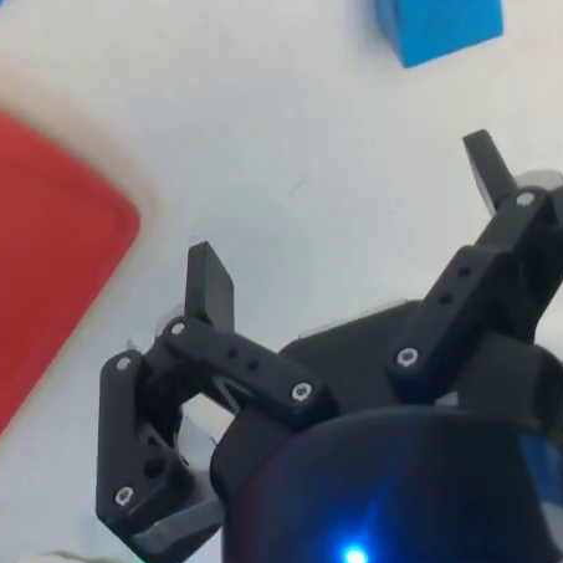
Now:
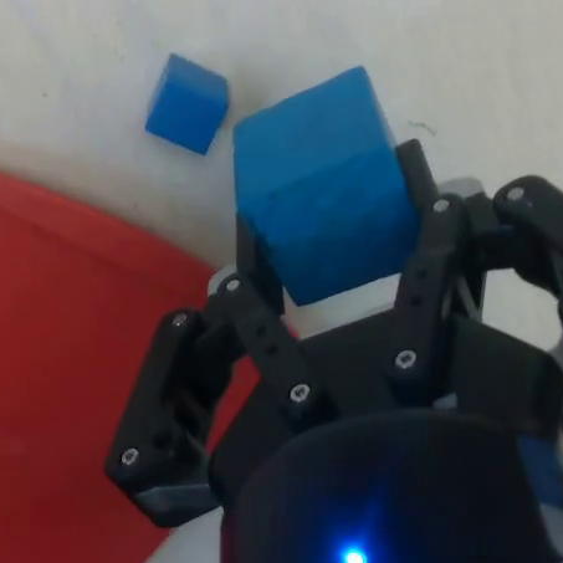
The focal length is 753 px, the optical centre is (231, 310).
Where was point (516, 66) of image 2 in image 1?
out of view
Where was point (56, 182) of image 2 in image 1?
out of view
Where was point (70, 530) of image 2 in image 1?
out of view
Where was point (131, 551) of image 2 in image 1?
out of view
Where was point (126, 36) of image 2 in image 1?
out of view
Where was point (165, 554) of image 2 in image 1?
[28, 413]
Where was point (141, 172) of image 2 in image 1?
out of view
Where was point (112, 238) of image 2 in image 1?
out of view
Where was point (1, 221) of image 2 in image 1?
out of view
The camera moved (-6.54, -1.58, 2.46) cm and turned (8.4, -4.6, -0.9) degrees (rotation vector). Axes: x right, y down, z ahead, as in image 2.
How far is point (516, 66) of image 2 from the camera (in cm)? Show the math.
Match in image 1: out of view, so can't triangulate
Depth by eye ≈ 35.0 cm
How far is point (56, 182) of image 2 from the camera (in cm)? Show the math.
Match in image 1: out of view, so can't triangulate
Depth by eye ≈ 38.0 cm
